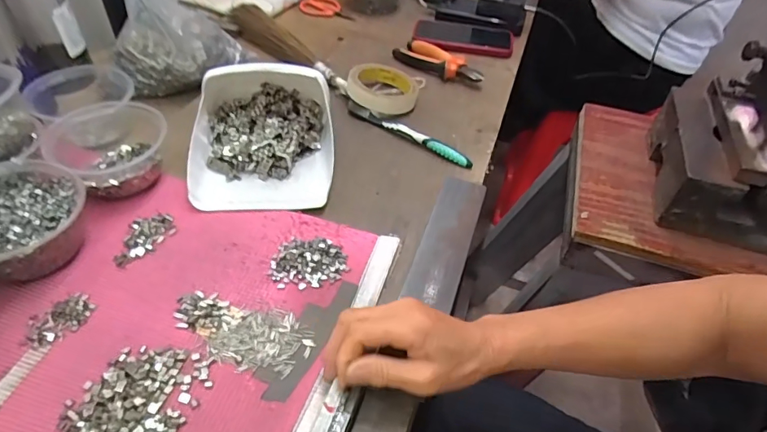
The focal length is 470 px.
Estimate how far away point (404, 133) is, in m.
0.601
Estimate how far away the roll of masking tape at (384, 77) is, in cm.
66.2
